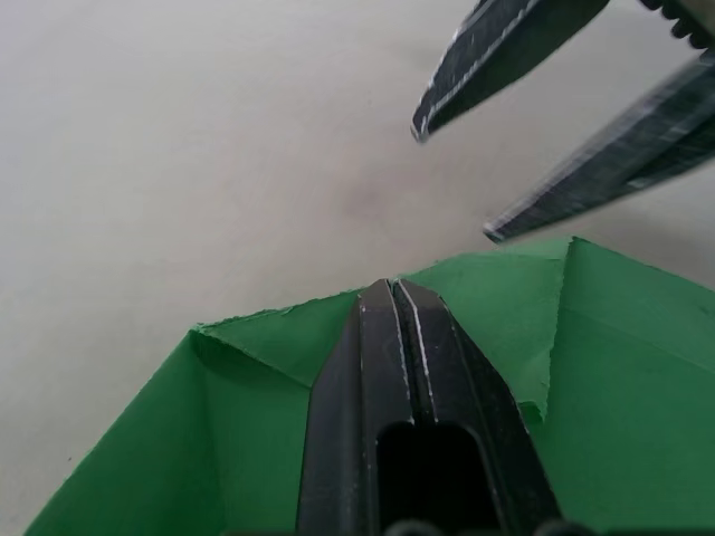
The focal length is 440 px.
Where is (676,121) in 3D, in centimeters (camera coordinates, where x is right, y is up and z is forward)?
(6.2, 2.8, 8.4)

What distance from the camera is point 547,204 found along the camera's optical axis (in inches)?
3.83

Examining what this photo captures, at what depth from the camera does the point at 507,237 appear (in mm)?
102

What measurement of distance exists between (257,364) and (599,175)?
0.271ft

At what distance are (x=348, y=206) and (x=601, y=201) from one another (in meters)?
0.070

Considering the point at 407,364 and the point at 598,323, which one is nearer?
the point at 407,364

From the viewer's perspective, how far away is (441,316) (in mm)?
72

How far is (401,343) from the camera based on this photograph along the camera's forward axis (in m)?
0.068

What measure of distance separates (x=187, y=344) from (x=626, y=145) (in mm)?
100

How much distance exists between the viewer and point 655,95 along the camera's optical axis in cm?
8.7

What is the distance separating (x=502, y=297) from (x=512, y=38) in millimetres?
58

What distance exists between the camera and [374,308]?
0.244 feet

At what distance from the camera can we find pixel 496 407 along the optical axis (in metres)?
0.061

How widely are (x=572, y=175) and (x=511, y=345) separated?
0.130 feet

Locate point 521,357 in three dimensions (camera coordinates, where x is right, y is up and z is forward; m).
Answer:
(0.035, -0.020, 0.094)

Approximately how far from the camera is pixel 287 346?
0.091 metres

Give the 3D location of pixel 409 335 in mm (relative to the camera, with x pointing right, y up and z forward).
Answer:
(8, -11, 70)

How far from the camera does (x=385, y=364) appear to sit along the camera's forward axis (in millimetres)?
64

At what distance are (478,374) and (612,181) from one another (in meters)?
0.057
